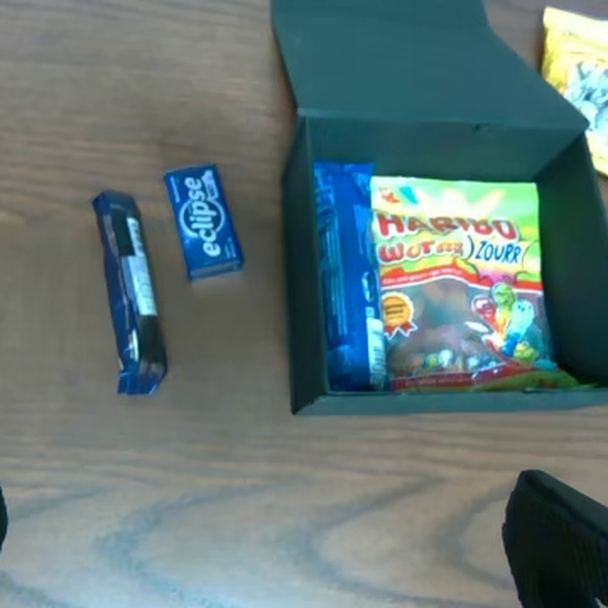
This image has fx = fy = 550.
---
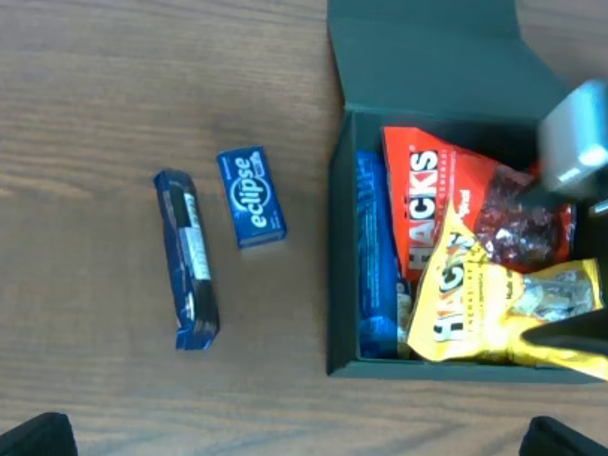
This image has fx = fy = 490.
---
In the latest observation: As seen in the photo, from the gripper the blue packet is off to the left.
